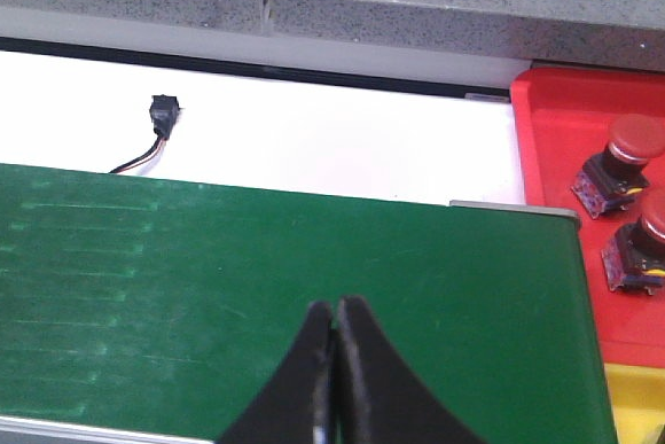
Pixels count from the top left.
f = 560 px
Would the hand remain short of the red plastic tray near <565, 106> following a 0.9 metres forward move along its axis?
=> No.
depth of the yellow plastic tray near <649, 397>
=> 0.331 metres.
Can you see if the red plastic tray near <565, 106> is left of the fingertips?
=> No.
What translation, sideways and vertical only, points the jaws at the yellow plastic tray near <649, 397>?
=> Right by 0.181 metres and down by 0.158 metres.
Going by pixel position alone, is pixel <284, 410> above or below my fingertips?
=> Below.
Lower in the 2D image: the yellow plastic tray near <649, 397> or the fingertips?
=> The yellow plastic tray near <649, 397>.
